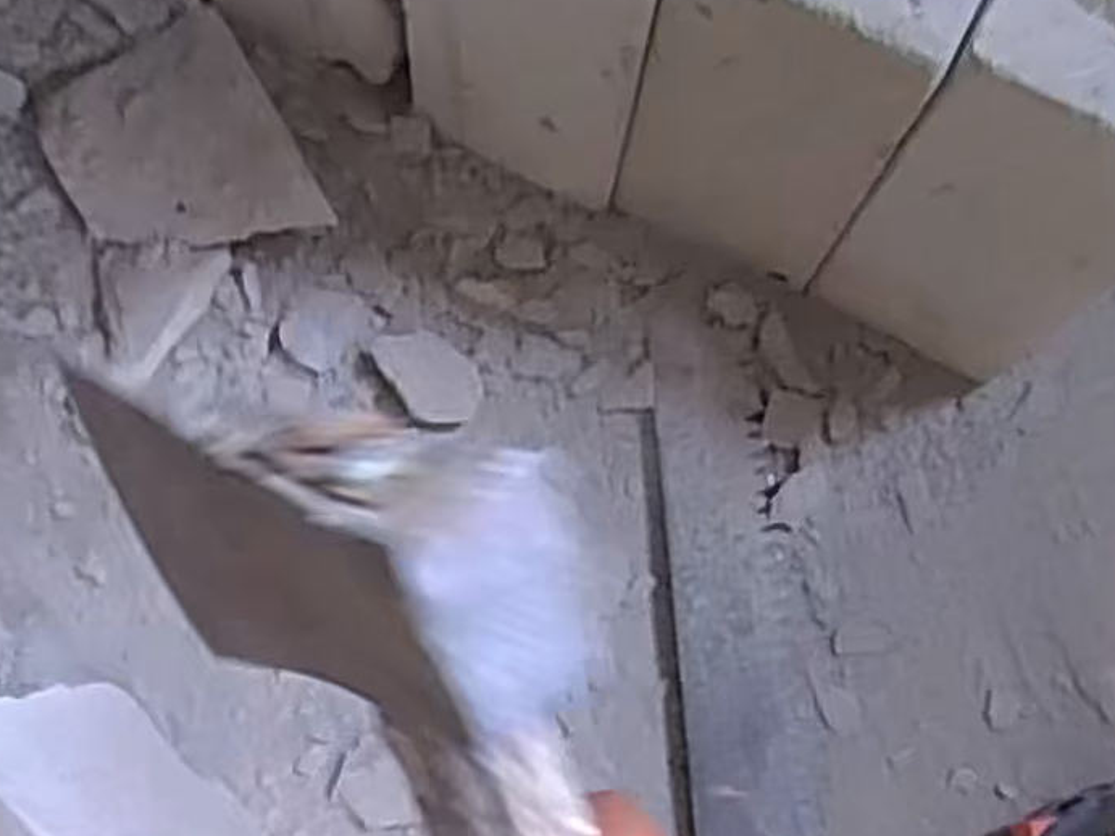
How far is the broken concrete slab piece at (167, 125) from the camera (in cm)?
56.1
